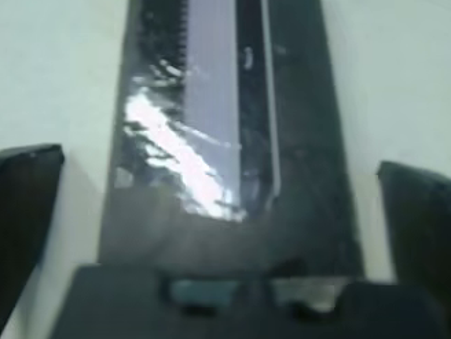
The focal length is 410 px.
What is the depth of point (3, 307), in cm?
8.6
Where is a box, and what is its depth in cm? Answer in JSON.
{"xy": [228, 183], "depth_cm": 9.1}
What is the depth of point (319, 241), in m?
0.086
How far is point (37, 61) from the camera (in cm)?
13.6
